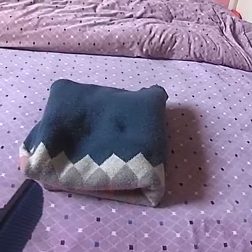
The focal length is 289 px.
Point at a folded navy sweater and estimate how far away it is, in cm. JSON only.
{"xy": [98, 138], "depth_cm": 51.4}
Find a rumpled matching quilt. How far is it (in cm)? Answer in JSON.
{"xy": [55, 15], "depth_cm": 98.5}
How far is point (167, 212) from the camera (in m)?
0.480
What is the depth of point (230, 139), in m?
0.707
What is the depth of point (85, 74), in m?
0.867
